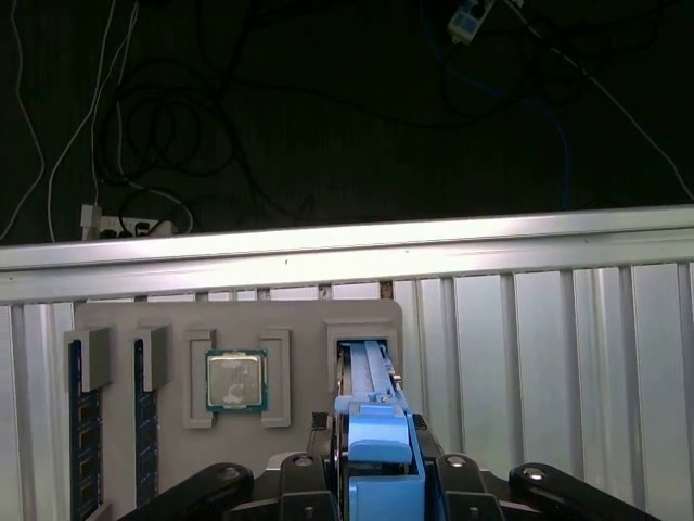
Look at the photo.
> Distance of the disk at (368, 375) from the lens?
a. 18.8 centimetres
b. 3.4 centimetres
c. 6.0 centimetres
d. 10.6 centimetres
a
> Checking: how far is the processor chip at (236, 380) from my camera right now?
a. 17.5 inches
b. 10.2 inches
b
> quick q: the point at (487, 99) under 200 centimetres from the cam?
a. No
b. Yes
b
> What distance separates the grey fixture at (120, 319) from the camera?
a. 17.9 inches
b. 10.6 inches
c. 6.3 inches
b
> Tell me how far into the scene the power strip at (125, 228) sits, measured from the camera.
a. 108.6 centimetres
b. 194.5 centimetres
a
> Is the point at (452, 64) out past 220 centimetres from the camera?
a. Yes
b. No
b
